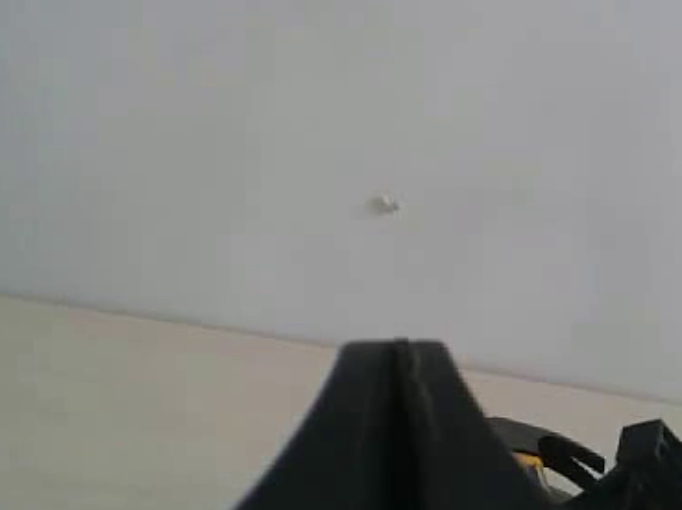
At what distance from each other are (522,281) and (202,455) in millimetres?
301

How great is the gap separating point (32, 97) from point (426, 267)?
0.318m

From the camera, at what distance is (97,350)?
25.83 inches

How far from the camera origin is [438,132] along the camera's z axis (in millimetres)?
673

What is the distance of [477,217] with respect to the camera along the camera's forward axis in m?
0.707

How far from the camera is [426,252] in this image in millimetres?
718

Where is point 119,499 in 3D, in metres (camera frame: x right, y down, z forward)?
(-0.118, 0.129, 0.512)

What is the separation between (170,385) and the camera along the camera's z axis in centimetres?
63.3

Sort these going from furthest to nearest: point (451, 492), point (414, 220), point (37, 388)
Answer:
point (414, 220) → point (37, 388) → point (451, 492)

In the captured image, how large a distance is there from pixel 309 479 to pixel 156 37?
1.926 feet

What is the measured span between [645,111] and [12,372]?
48.1cm

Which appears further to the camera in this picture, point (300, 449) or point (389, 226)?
point (389, 226)

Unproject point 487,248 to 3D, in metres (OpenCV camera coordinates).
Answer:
(0.116, -0.005, 0.720)

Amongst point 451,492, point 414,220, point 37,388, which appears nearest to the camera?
point 451,492

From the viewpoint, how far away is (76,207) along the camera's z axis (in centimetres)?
68.5

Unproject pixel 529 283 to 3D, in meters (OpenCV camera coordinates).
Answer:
(0.153, 0.023, 0.736)

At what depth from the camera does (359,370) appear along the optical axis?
0.107 m

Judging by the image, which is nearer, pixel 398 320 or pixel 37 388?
pixel 37 388

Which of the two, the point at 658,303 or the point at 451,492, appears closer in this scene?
the point at 451,492

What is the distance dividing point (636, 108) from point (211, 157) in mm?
322

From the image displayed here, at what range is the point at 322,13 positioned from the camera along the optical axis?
0.629 metres

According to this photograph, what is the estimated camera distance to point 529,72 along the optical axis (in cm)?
65.6

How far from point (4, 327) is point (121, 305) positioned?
9.1 cm
